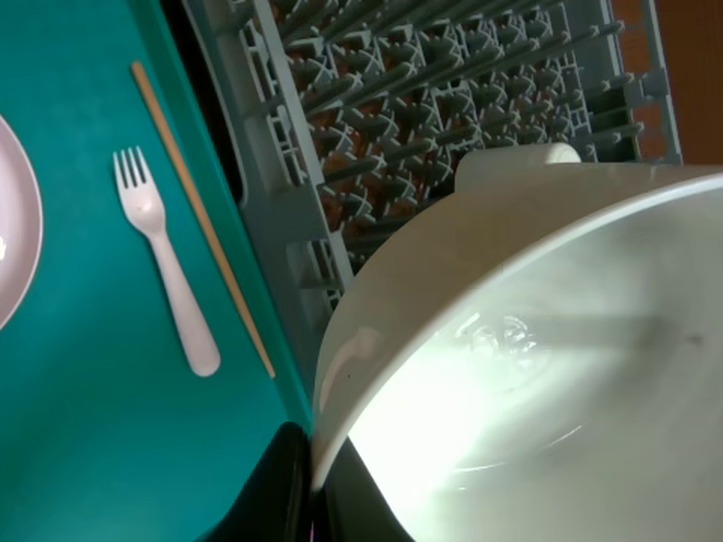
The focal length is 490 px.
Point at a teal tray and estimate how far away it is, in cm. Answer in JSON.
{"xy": [67, 443], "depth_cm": 29.9}
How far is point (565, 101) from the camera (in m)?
0.555
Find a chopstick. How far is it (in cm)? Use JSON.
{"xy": [137, 70], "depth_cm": 32.1}
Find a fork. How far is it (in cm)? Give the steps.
Position in the image: (140, 200)
Edges: (120, 150), (210, 374)
Apparent span = sqrt((210 - 120)^2 + (374 - 150)^2) = 241 px
Real span ≈ 16.1 cm
Distance from the camera = focal length * real span / apparent span = 490 * 16.1 / 241 = 32.7 cm
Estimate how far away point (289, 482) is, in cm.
6.9
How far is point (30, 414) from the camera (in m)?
0.289
